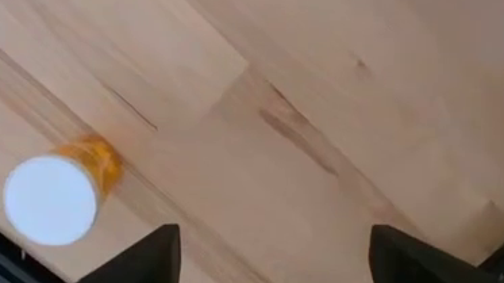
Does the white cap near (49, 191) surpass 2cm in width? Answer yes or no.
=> yes
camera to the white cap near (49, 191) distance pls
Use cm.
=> roughly 21.0cm
